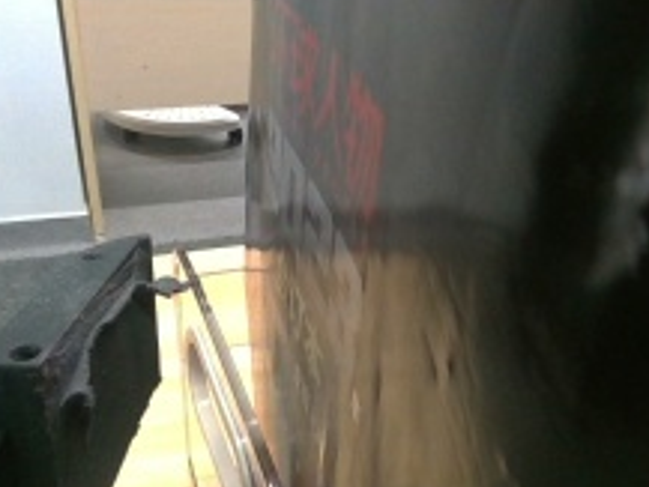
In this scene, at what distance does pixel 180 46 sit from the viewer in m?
1.436

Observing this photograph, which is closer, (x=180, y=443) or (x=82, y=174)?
(x=180, y=443)

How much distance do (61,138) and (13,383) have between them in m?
1.514

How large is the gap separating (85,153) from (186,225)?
1.011ft

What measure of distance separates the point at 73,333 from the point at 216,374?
0.125 meters

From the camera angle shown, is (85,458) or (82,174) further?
(82,174)

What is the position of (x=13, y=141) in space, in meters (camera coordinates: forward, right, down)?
(1.424, -0.699, -0.228)

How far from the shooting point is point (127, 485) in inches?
12.51

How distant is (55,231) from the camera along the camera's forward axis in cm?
155.9

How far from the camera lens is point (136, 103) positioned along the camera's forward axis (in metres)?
1.477

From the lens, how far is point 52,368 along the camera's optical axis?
77mm

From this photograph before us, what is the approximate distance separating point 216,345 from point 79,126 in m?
1.399

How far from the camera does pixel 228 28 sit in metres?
1.444

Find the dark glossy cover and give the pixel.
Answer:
(509, 252)

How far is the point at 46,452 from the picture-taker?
0.076 m

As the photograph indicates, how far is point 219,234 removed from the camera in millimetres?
1628

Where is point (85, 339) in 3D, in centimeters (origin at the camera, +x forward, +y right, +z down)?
(8.6, -3.2, 1.3)

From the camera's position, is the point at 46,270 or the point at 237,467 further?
the point at 46,270
